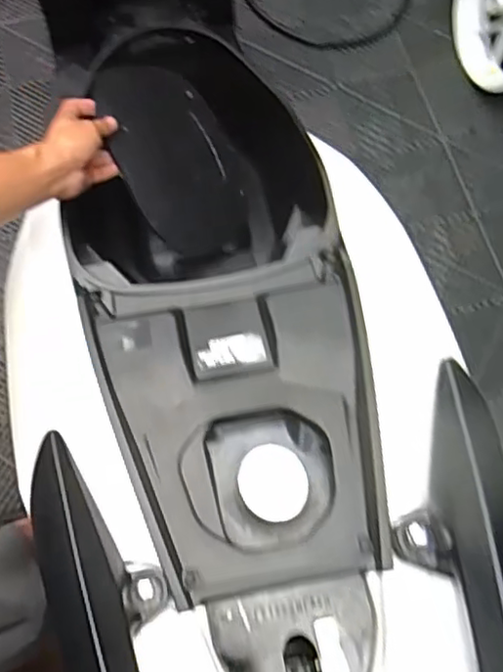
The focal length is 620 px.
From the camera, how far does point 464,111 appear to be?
1517mm

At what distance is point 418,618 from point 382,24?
1517 millimetres

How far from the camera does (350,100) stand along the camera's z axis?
153.1 centimetres

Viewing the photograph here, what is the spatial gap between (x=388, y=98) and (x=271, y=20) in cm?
37.0

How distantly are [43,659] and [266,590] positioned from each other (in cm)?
100.1

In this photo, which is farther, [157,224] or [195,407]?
[157,224]

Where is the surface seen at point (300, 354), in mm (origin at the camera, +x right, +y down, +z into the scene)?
(43, 14, 593)

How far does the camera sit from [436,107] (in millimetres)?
1527

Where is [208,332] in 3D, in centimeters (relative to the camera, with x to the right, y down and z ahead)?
(-4.1, -0.5, 59.1)

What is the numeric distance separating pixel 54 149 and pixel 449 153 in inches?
47.37

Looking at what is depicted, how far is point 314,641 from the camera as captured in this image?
49.4 centimetres

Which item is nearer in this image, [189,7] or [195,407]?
[195,407]

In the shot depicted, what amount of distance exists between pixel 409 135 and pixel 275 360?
1.14 meters

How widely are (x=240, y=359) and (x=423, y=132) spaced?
1.17 metres

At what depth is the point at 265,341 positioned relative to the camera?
0.60 meters

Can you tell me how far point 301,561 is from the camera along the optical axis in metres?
0.52

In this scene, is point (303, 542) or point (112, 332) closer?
point (303, 542)

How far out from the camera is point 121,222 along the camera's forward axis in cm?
72.5

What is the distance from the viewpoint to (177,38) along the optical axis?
2.552ft

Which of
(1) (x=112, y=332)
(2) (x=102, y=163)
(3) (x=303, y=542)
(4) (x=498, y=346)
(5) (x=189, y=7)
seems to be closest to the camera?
(3) (x=303, y=542)

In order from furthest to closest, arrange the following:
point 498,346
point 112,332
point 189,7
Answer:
1. point 498,346
2. point 189,7
3. point 112,332

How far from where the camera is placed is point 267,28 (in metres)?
1.53

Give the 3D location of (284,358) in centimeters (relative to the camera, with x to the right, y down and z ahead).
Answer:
(2.9, 1.8, 59.0)
